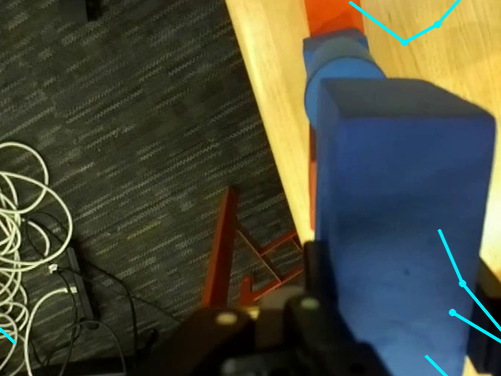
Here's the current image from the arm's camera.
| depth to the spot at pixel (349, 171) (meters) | 0.14 |
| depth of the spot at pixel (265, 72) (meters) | 0.43 |
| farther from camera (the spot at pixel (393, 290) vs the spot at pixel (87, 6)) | spot at pixel (87, 6) |
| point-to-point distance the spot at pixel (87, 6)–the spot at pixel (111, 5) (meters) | 0.05 |
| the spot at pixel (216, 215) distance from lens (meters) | 1.56 |
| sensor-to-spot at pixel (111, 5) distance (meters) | 1.37 |
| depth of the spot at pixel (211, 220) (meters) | 1.56 |
